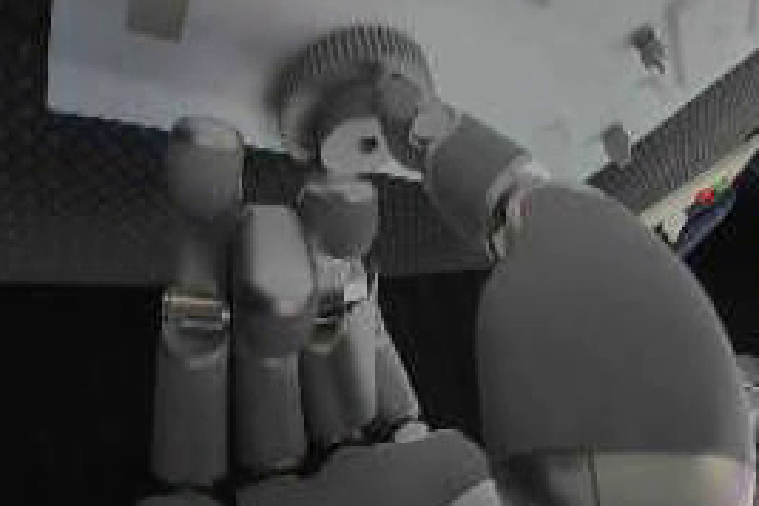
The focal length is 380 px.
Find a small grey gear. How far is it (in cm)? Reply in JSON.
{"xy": [353, 58], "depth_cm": 11.8}
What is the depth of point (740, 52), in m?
0.243
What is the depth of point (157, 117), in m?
0.114
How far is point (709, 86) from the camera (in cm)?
28.9
